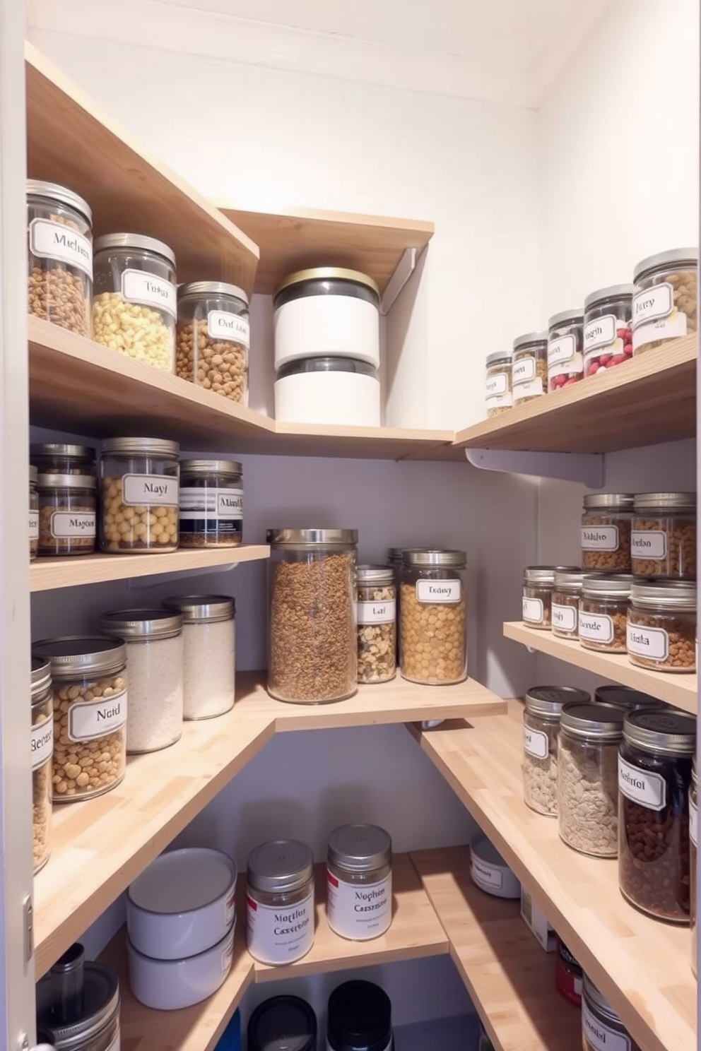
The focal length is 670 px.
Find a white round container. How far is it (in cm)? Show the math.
Location: (182, 903)
Edge pixels: (136, 949), (227, 857)
Size in the image = sqrt((227 - 136)^2 + (949 - 857)^2) = 129 px
Physical size: about 18.4 cm
Distance = focal length * physical size / size in the image = 670 * 18.4 / 129 = 95.6 cm
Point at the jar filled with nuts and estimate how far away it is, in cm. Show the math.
Location: (86, 715)
Edge pixels: (84, 637), (88, 797)
Size in the image = sqrt((88 - 84)^2 + (797 - 637)^2) = 160 px
Physical size: about 17.3 cm
Distance = focal length * physical size / size in the image = 670 * 17.3 / 160 = 72.4 cm
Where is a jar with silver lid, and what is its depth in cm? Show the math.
Location: (136, 297)
Edge pixels: (123, 234), (147, 364)
Size in the image = sqrt((147 - 123)^2 + (364 - 234)^2) = 132 px
Physical size: about 15.1 cm
Distance = focal length * physical size / size in the image = 670 * 15.1 / 132 = 76.6 cm
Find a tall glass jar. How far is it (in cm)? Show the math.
Location: (311, 615)
Edge pixels: (311, 703), (313, 529)
Size in the image = sqrt((313 - 311)^2 + (703 - 529)^2) = 174 px
Physical size: about 25.9 cm
Distance = focal length * physical size / size in the image = 670 * 25.9 / 174 = 99.7 cm
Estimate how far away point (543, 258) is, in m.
1.252
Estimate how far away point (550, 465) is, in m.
1.070
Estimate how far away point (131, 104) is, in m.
1.130
